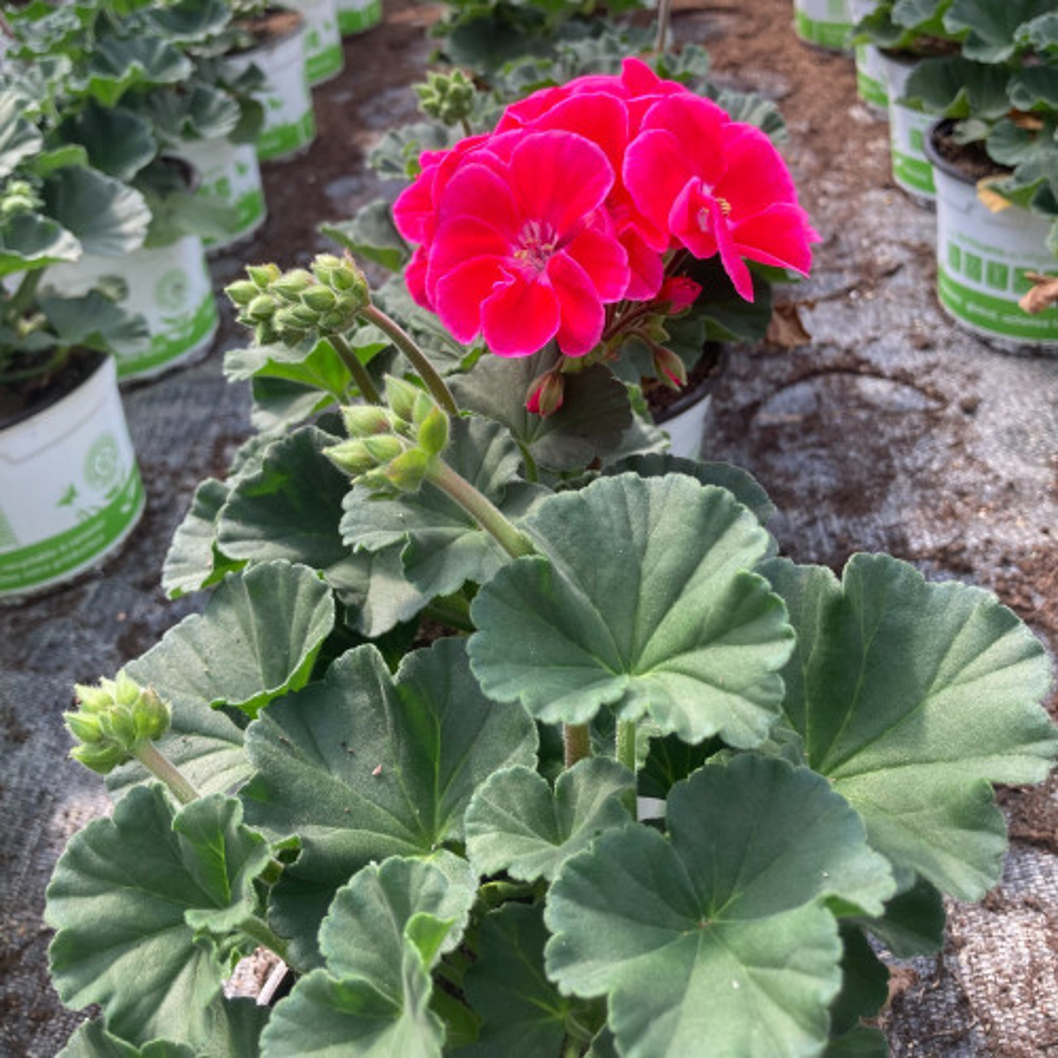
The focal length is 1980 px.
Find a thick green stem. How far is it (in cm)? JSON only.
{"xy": [481, 511], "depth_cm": 51.0}
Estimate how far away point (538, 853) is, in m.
0.48
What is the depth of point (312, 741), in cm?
52.9
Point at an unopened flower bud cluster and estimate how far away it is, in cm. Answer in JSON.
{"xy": [301, 299], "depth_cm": 56.4}
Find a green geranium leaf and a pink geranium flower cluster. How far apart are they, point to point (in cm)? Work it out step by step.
Green geranium leaf: pixel (375, 767), depth ~ 52.9 cm
Pink geranium flower cluster: pixel (593, 212), depth ~ 54.6 cm
Gap in the image plane ~ 16.2 cm
Depth gap = 54.6 - 52.9 = 1.7 cm
Total distance = sqrt(gap in the image plane**2 + depth gap**2) = sqrt(16.2**2 + 1.7**2) = 16.3 cm
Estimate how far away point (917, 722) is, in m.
0.52
